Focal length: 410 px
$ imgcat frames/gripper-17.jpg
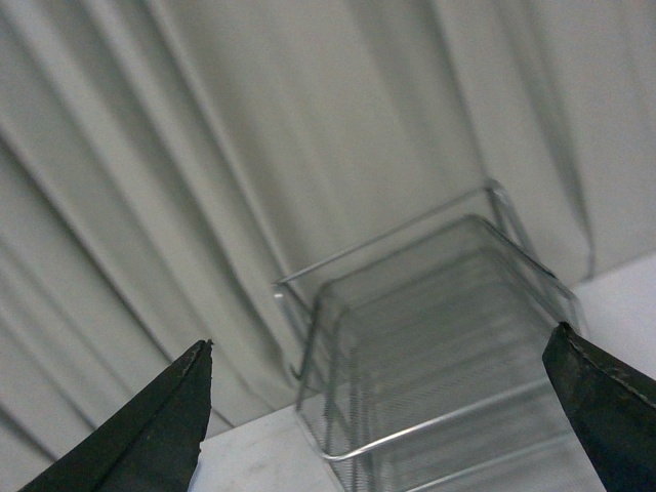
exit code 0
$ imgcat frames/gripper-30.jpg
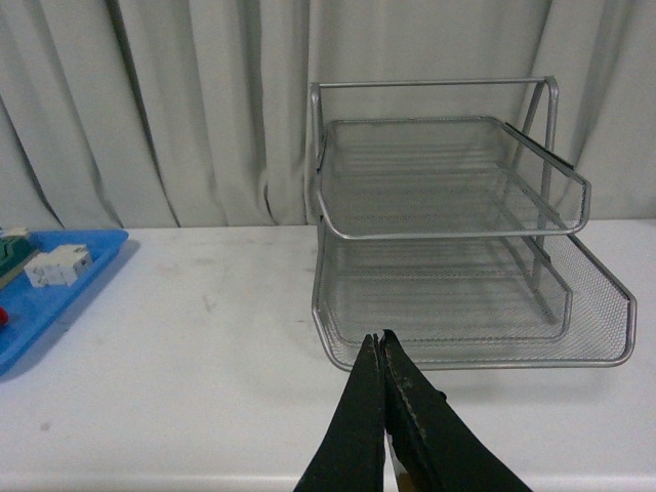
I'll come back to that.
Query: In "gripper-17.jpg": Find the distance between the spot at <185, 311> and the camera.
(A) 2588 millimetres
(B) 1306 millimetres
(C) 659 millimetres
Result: (C) 659 millimetres
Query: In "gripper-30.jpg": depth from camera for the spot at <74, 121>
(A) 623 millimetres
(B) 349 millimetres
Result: (A) 623 millimetres
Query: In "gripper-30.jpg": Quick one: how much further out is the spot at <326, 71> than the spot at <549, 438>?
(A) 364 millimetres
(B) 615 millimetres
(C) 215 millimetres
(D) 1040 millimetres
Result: (C) 215 millimetres
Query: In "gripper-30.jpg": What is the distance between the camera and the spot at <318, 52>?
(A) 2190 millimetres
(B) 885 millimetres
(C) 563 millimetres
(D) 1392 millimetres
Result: (C) 563 millimetres
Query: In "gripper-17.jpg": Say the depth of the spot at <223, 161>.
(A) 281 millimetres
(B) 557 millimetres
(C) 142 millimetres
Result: (B) 557 millimetres
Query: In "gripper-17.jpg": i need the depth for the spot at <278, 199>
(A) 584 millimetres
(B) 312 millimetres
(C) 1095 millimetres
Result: (A) 584 millimetres
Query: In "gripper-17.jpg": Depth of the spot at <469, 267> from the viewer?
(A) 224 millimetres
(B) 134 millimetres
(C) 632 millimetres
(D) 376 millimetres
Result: (C) 632 millimetres
